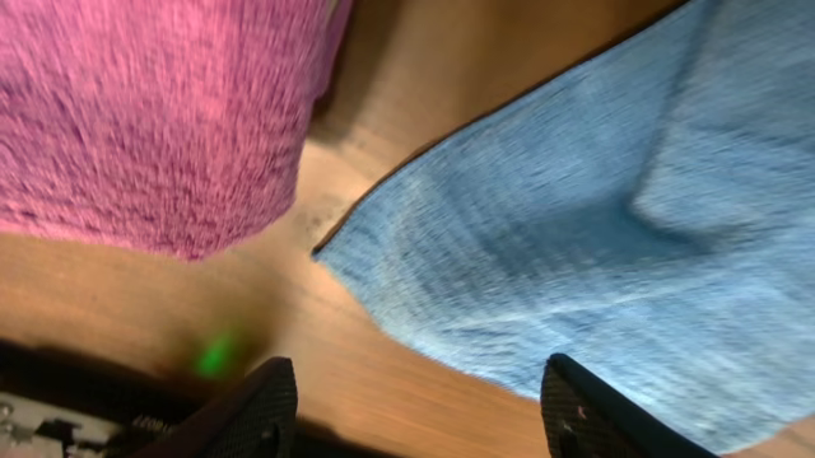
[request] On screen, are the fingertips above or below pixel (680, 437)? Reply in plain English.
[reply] The fingertips appear above pixel (680, 437) in the picture.
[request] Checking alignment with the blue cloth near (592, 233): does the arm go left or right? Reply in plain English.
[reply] My answer: right.
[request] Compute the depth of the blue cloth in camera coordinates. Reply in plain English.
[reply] Its depth is about 18.0 centimetres.
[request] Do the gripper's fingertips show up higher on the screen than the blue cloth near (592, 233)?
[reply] No.
